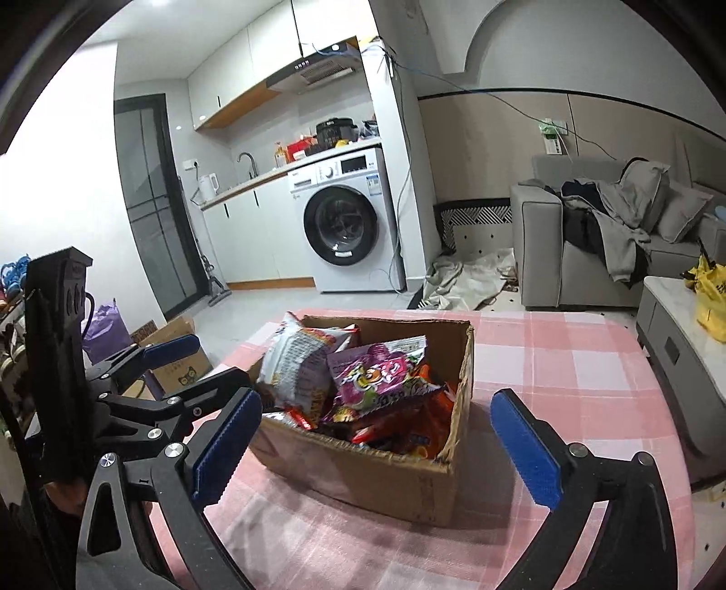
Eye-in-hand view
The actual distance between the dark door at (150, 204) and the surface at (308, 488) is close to 3.25 m.
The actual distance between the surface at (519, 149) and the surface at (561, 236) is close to 1.38 m.
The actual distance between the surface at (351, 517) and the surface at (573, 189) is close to 2.30 m.
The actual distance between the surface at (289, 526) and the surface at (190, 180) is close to 3.53 m.
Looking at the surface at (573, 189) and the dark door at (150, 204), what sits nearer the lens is the surface at (573, 189).
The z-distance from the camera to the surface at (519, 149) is 2.00 m.
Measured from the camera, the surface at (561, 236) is 1.23 m away.
